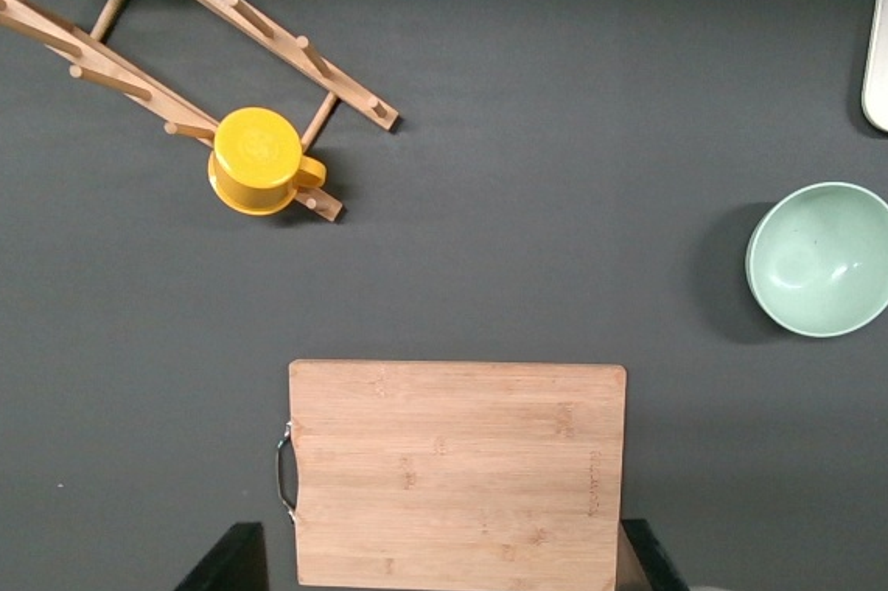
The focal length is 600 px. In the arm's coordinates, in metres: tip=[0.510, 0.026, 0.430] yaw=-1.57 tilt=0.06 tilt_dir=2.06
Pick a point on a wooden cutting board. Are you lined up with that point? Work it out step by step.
Wooden cutting board: at (457, 476)
Where the gripper would land: (494, 344)
Gap right in the image ≈ -0.038 m
Gap up in the image ≈ -0.133 m
Image right, in the arm's axes = (cos(yaw), sin(yaw)) = (cos(-1.57), sin(-1.57)) = (0.001, -1.000)
Image up, in the arm's axes = (-sin(yaw), cos(yaw)) = (1.000, 0.001)
Move = gap right × image right + gap up × image up = -0.038 × (0.001, -1.000) + (-0.133) × (1.000, 0.001) = (-0.133, 0.038) m
Target = tip + move = (0.510, 0.026) + (-0.133, 0.038) = (0.377, 0.064) m
Length of the move = √((-0.133)² + 0.038²) = 0.138 m
Lined up (within 0.02 m)? 0.138 ≥ 0.02, so no
